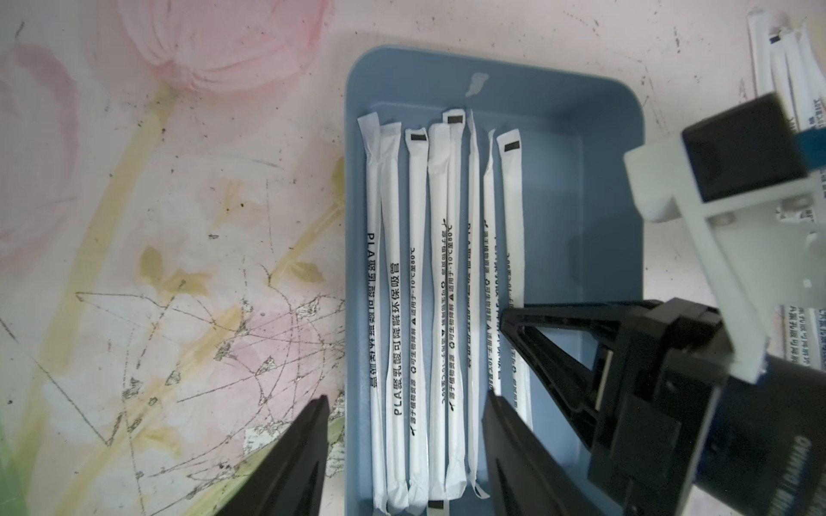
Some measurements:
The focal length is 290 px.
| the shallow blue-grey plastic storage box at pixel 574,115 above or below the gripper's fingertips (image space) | above |
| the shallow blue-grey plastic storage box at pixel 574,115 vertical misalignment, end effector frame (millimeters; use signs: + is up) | 77 |
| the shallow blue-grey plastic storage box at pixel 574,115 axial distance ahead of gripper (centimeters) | 16.5 |
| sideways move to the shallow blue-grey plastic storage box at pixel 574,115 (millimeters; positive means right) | 120 |
